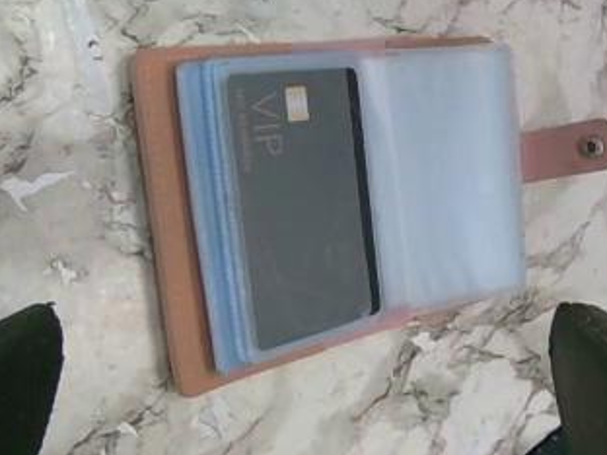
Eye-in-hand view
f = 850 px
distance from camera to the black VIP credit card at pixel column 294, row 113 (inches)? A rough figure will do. 11 inches
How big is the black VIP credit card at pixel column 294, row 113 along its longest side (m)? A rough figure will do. 0.08 meters
